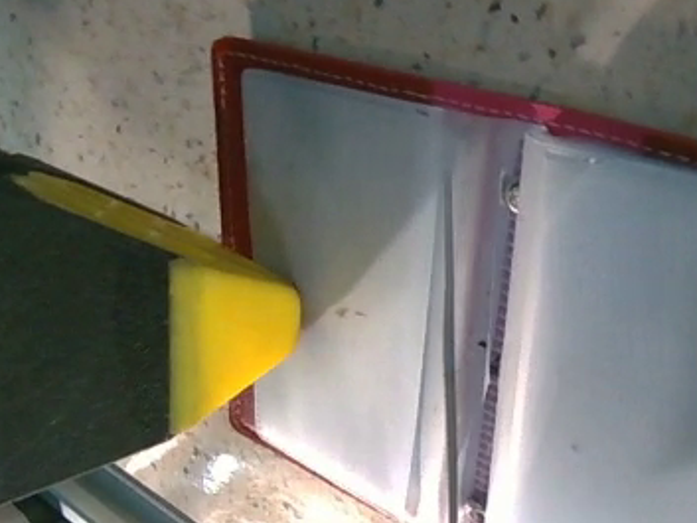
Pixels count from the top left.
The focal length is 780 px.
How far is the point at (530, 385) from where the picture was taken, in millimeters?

139

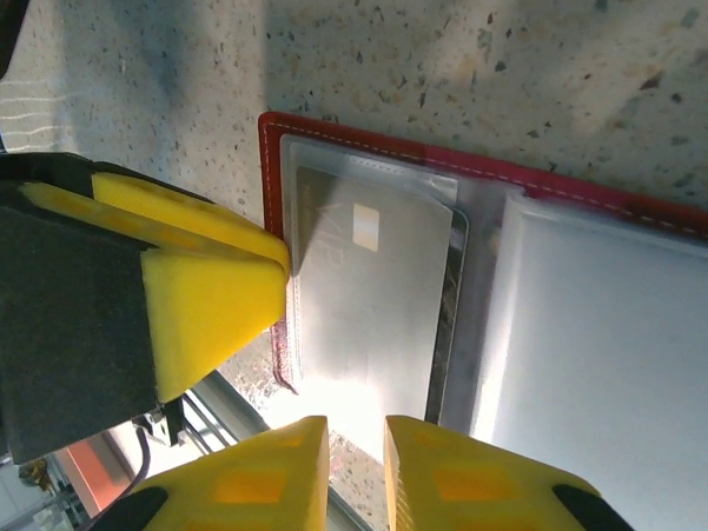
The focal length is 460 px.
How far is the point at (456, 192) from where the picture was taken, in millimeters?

100

